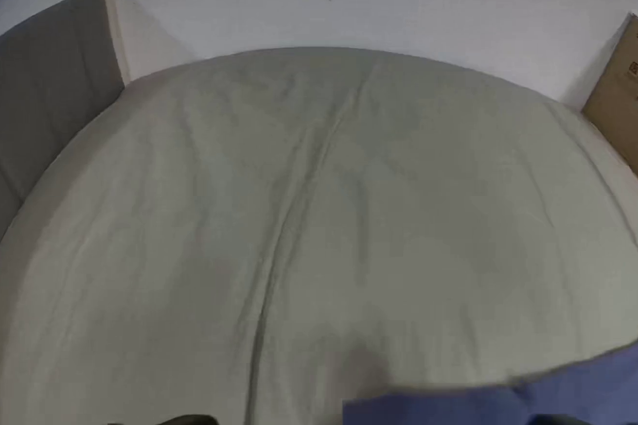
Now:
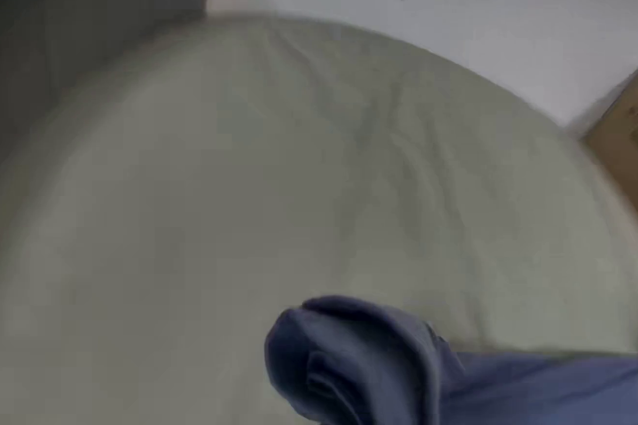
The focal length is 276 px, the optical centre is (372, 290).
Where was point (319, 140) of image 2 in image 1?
[165, 330]
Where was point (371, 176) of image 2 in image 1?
[232, 396]
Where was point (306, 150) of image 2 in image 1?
[151, 359]
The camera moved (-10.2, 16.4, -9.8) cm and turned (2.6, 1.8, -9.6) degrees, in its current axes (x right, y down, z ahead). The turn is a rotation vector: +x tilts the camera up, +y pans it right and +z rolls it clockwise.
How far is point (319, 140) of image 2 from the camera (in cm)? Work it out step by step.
In image 1: (165, 330)
Lens distortion: too large to triangulate
Depth ≈ 25.3 cm
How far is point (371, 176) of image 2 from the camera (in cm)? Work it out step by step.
In image 1: (232, 396)
Lens distortion: too large to triangulate
Depth ≈ 24.3 cm
